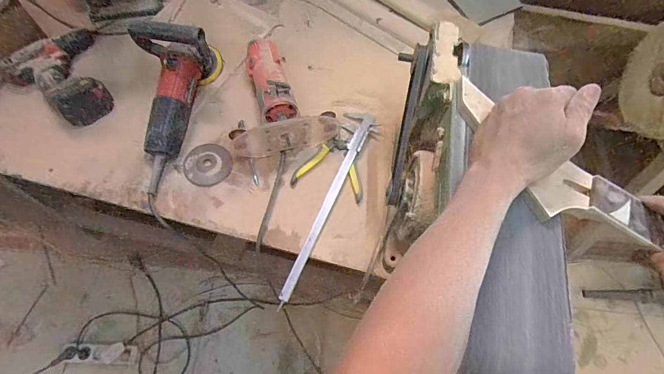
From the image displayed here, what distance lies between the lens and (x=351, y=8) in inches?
34.09

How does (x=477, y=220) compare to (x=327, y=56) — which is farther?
(x=327, y=56)

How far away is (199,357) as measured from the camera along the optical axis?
118.7 centimetres

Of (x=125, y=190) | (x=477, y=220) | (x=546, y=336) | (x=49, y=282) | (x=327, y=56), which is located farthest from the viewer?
(x=49, y=282)

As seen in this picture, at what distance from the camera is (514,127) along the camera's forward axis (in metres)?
0.356

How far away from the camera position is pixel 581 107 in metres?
0.353

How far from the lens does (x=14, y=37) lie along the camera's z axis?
0.698 metres

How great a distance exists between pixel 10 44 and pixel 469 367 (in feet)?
3.028

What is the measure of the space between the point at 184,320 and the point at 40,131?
76.1 cm

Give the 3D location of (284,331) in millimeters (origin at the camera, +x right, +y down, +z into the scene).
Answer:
(-151, 464, 1181)

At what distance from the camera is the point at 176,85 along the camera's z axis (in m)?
0.666

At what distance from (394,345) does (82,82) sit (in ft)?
2.316

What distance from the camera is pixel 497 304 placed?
1.156ft

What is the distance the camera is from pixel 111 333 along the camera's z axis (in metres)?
1.167

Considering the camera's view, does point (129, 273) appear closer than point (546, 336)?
No

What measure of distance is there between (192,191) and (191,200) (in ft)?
0.058

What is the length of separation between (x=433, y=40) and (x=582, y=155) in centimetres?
77.6

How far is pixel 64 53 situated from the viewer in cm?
75.4

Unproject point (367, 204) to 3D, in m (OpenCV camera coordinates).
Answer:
(0.065, 0.031, 0.675)

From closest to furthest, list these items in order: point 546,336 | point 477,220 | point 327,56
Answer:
point 477,220, point 546,336, point 327,56

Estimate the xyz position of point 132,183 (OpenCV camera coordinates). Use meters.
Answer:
(-0.355, -0.006, 0.655)

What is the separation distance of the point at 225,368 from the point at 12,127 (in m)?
0.882

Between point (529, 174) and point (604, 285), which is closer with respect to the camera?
point (529, 174)
